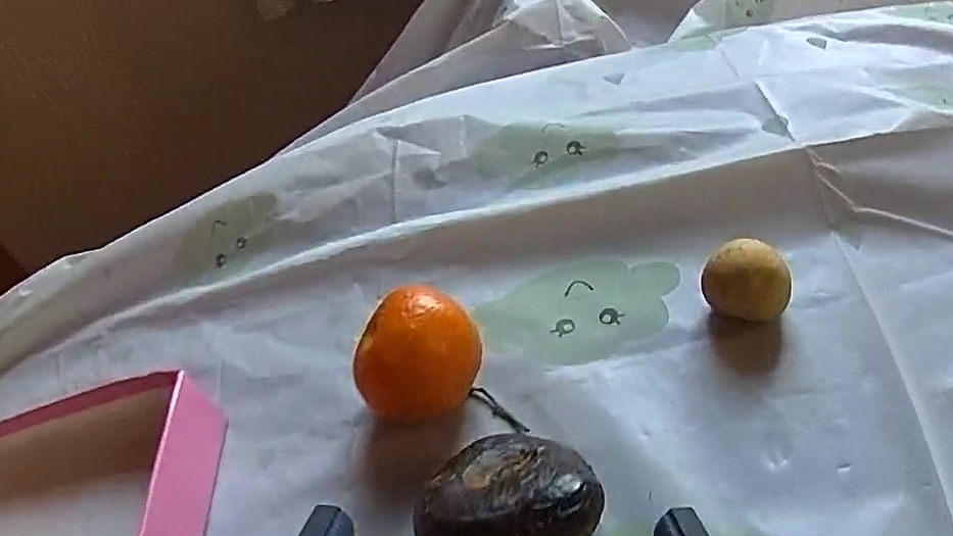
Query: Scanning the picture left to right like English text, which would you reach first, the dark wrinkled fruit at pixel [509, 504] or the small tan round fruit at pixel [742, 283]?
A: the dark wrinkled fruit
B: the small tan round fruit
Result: A
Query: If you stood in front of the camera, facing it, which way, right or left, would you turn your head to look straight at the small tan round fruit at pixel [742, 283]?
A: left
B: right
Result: A
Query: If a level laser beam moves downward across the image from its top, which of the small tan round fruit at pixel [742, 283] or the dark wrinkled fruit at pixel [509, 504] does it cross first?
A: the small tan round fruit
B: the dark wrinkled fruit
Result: A
